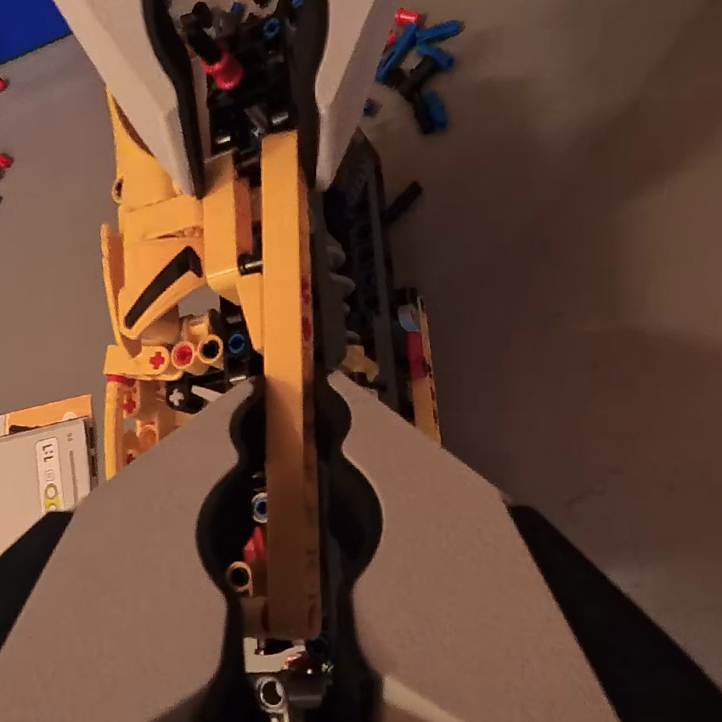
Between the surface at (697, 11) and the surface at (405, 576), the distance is 24 cm.
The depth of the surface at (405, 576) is 8 cm.
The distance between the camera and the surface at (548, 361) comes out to 24 cm.
